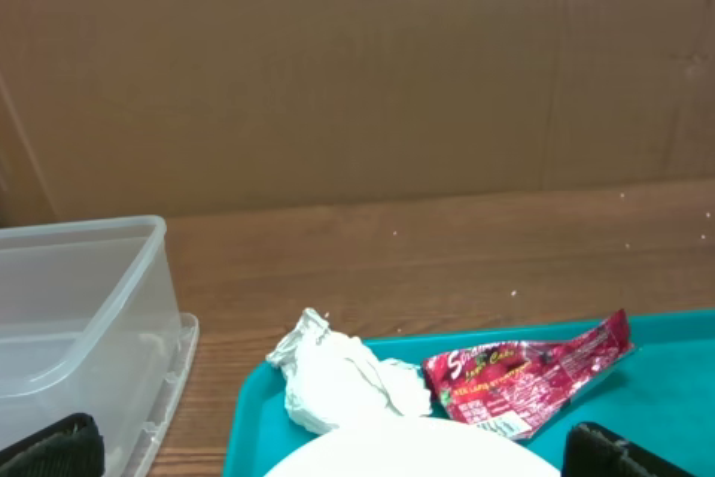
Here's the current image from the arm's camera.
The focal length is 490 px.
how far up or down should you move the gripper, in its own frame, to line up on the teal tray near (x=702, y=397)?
down: 12.9 centimeters
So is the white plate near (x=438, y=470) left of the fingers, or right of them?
right
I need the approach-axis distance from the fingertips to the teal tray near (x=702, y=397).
about 16.2 centimeters
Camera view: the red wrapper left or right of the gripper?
right
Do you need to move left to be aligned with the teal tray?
no
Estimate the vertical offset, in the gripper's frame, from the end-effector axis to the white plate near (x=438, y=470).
down: 13.5 centimeters
